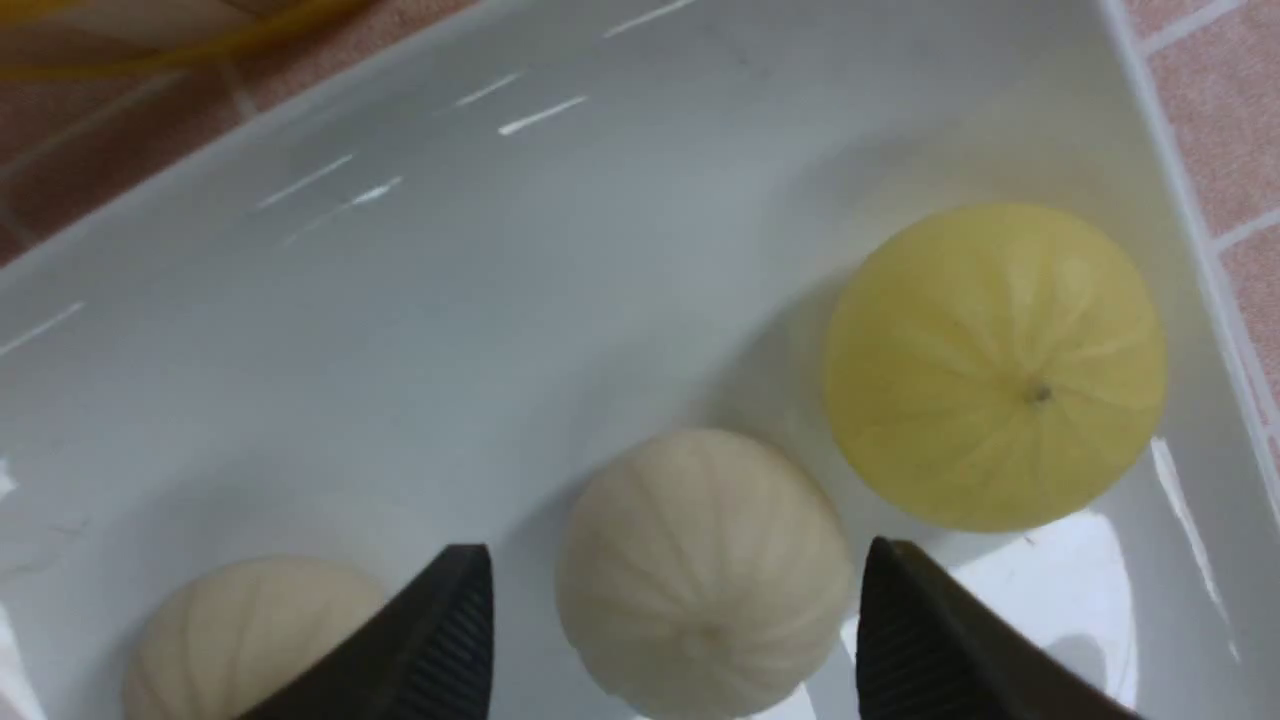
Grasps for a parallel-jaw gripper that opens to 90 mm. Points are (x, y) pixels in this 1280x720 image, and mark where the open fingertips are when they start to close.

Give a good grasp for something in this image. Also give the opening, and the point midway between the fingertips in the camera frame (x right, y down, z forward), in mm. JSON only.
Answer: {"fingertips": [[828, 516], [1094, 159]], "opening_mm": 76, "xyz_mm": [54, -4, 158]}

